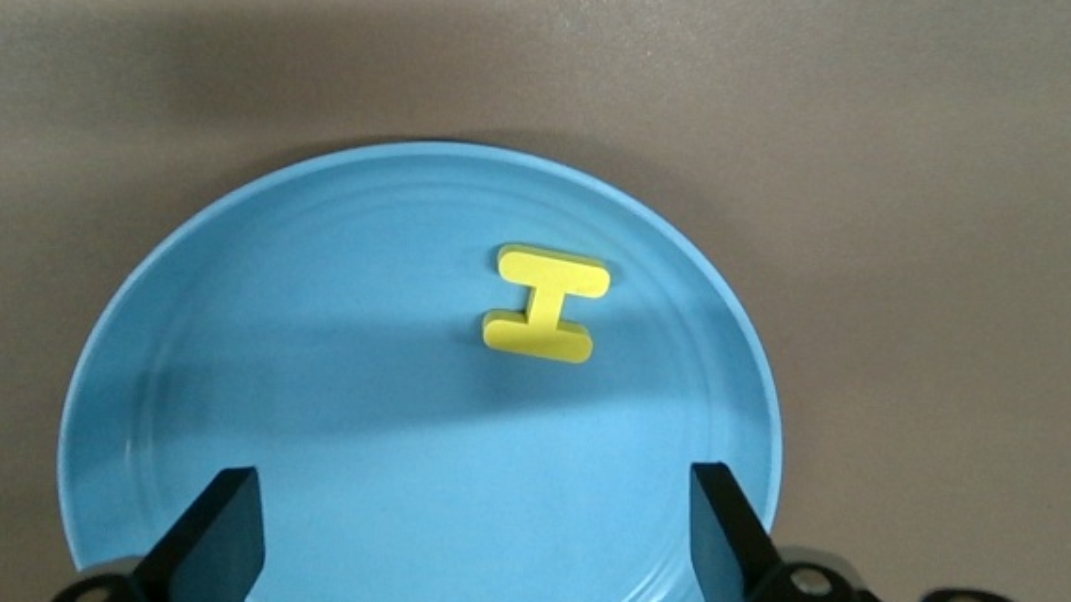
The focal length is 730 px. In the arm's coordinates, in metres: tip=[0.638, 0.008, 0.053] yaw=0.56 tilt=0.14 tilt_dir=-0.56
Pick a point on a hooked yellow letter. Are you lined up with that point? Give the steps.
Hooked yellow letter: pixel (535, 333)
Where the gripper would land: (476, 373)
Gap right in the image ~ 0.017 m
Gap up in the image ~ 0.014 m
Image right, in the arm's axes = (cos(yaw), sin(yaw)) = (cos(0.56), sin(0.56)) = (0.847, 0.531)
Image up, in the arm's axes = (-sin(yaw), cos(yaw)) = (-0.531, 0.847)
Move = gap right * image right + gap up * image up = 0.017 * (0.847, 0.531) + 0.014 * (-0.531, 0.847) = (0.007, 0.021) m
Target = tip + move = (0.638, 0.008) + (0.007, 0.021) = (0.645, 0.029) m
Length of the move = sqrt(0.007**2 + 0.021**2) = 0.022 m
Lined up (within 0.02 m)? 0.022 >= 0.02, so no
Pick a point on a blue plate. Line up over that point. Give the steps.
Blue plate: pixel (473, 499)
Where the gripper would land: (476, 373)
Gap right in the image ~ -0.001 m
Gap up in the image ~ -0.042 m
Image right, in the arm's axes = (cos(yaw), sin(yaw)) = (cos(0.56), sin(0.56)) = (0.847, 0.531)
Image up, in the arm's axes = (-sin(yaw), cos(yaw)) = (-0.531, 0.847)
Move = gap right * image right + gap up * image up = -0.001 * (0.847, 0.531) + (-0.042) * (-0.531, 0.847) = (0.021, -0.036) m
Target = tip + move = (0.638, 0.008) + (0.021, -0.036) = (0.659, -0.028) m
Length of the move = sqrt(0.021**2 + (-0.036)**2) = 0.042 m
Already lined up (within 0.02 m)? 0.042 >= 0.02, so no
